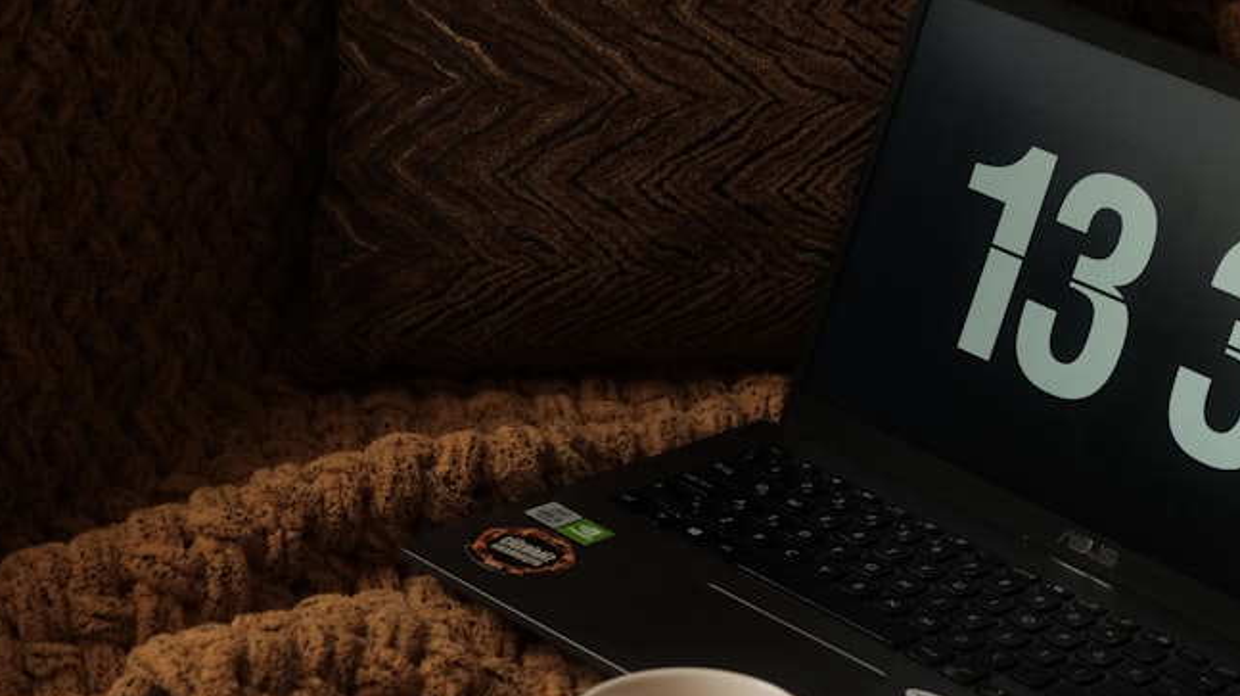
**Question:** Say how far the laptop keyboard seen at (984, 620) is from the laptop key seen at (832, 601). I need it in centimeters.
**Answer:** Close to 5.8 cm.

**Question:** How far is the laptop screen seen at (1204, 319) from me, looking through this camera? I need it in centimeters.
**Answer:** About 128.6 cm.

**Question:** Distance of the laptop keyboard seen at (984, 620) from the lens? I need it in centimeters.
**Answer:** Depth: 127.5 cm.

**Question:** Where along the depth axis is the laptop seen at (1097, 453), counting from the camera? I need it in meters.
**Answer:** Looks like 1.312 m.

